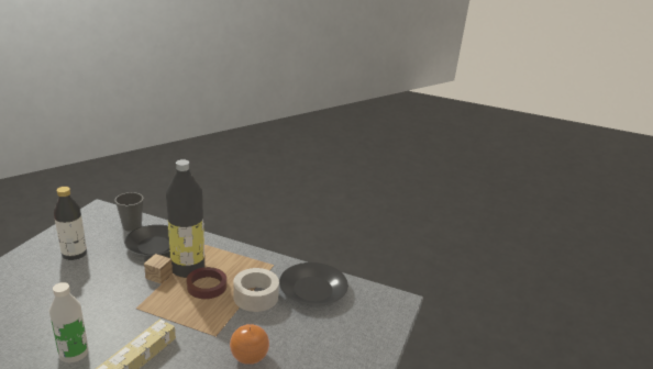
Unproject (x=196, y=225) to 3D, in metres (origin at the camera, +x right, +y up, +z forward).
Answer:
(-0.325, -0.104, 1.366)

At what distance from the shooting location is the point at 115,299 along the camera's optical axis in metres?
1.331

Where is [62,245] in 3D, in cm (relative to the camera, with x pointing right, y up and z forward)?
(-69.6, -16.1, 143.5)

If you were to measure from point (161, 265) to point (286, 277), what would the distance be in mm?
320

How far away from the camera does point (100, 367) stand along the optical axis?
1.093 m

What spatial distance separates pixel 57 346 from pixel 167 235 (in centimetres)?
49.5

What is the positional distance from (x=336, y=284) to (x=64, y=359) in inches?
25.83

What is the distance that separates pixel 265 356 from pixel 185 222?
38.3 cm

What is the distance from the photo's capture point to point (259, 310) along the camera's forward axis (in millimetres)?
1329

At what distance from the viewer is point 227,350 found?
1.210 m

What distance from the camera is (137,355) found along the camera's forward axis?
1.130 m

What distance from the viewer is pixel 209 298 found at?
4.446 ft

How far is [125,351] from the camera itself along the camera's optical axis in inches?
44.68

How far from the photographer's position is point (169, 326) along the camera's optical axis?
3.973 feet

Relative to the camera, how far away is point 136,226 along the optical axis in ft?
5.241

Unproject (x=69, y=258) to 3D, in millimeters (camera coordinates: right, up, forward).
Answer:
(-683, -198, 1451)
